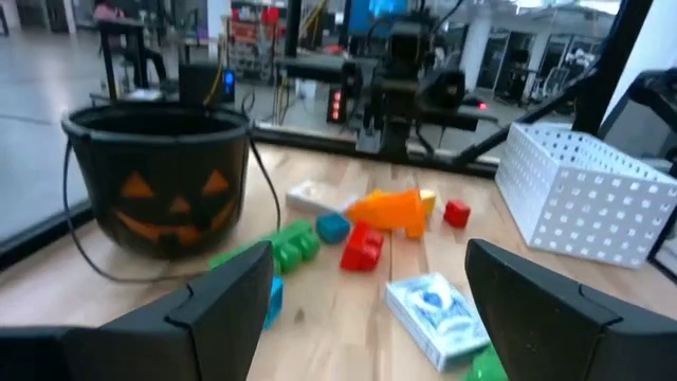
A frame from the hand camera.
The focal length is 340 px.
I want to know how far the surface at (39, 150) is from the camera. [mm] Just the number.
2711
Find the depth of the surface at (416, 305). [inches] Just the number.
12.6
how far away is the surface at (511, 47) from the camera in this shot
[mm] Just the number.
4454
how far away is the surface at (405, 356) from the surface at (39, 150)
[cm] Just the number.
349.3
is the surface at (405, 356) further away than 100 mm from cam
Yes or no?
Yes
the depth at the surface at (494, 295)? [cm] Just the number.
9.0
